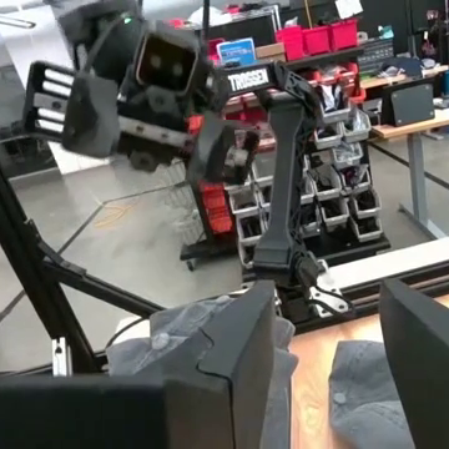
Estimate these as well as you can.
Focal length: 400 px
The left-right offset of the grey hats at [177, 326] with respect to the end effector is 13.4cm left.
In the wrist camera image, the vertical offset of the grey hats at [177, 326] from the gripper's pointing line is 20.9cm down.
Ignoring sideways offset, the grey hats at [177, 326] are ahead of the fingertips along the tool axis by 29.1cm.
